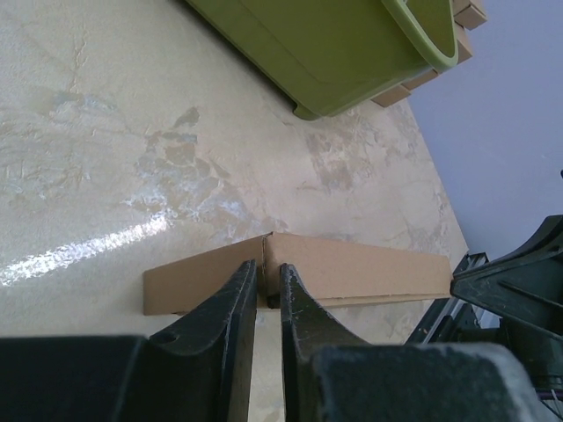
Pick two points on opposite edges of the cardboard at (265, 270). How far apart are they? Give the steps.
Actual span ≈ 22.9 cm
Edge pixels: (143, 277), (448, 262)
Span in the image = √((448 − 143)² + (277 − 262)²) = 305 px
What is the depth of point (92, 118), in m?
0.244
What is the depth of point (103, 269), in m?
0.222
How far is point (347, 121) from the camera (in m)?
0.499
